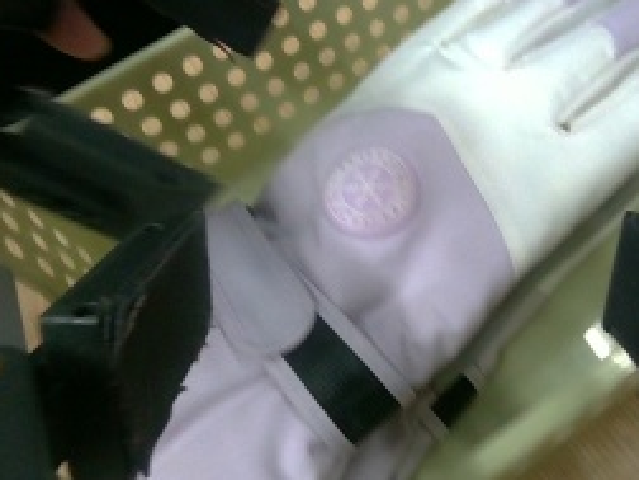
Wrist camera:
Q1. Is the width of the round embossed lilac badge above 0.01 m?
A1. Yes

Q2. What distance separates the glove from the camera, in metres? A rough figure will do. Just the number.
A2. 0.17

